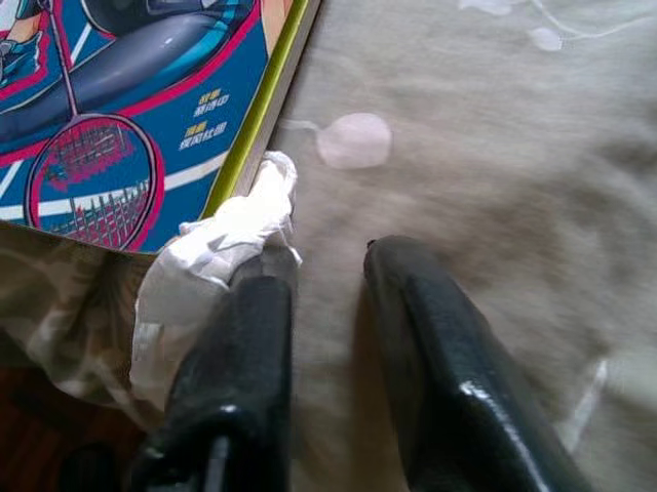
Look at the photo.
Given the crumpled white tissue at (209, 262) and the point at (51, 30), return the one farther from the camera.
point at (51, 30)

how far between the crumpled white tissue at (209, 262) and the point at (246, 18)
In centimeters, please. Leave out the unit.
8.0

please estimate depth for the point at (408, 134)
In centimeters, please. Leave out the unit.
12.0

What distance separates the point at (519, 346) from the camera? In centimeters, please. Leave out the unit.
9.9

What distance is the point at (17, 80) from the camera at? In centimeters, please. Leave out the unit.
13.6

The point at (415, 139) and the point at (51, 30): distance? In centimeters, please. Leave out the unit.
12.8

